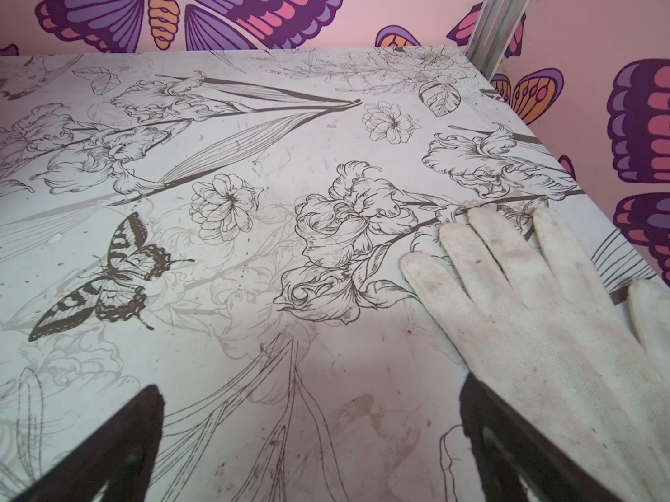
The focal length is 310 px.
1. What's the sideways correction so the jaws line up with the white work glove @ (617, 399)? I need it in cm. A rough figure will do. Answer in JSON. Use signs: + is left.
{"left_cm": -16}
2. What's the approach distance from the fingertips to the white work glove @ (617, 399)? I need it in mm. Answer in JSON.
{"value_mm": 43}
